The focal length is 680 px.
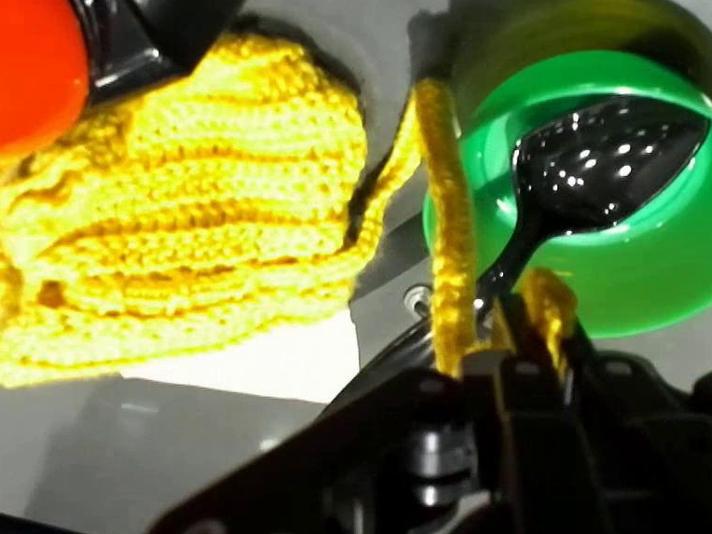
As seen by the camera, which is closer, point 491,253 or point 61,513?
point 491,253

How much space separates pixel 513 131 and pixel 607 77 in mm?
53

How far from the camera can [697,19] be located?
0.223 meters

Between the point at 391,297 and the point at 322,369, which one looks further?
the point at 322,369

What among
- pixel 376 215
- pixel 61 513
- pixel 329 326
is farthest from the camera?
pixel 61 513

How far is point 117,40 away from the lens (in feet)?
0.615

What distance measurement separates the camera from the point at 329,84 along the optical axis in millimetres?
257

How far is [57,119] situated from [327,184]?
4.01 inches

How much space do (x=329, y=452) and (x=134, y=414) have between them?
17.95 inches

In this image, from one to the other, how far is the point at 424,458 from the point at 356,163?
0.573 ft

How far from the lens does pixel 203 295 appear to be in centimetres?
28.9

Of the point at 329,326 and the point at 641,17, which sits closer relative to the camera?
the point at 641,17

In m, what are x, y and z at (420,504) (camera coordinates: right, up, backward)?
(0.012, -0.042, -0.121)

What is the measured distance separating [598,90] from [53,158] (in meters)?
0.179

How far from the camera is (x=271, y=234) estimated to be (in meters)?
0.286

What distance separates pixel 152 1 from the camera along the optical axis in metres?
0.189

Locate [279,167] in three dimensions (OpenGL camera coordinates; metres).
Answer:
(-0.029, 0.039, -0.270)

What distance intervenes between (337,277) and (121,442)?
1.131 ft

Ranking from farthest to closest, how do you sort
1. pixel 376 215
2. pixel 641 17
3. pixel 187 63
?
pixel 376 215 > pixel 641 17 > pixel 187 63

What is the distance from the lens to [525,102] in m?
0.220

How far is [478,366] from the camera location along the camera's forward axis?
0.136 meters

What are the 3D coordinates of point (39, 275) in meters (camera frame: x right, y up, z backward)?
(-0.121, -0.003, -0.276)

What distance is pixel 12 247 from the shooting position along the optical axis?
263 mm
